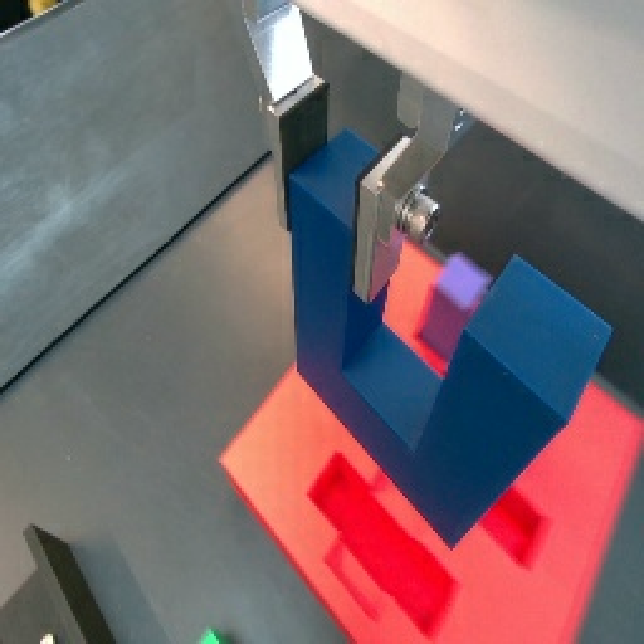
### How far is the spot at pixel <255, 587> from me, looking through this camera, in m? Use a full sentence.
The spot at pixel <255, 587> is at a depth of 0.307 metres.

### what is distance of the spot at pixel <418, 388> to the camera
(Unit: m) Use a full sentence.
Measured from the camera, the spot at pixel <418, 388> is 0.181 metres away.

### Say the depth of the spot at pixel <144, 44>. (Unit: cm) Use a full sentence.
In camera coordinates, the spot at pixel <144, 44> has a depth of 44.9 centimetres.

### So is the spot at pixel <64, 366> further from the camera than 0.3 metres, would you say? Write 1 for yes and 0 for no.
1

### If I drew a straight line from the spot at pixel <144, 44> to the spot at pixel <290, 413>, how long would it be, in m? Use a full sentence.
From the spot at pixel <144, 44> to the spot at pixel <290, 413> it is 0.371 metres.

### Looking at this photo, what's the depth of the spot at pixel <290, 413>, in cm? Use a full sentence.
In camera coordinates, the spot at pixel <290, 413> has a depth of 31.0 centimetres.

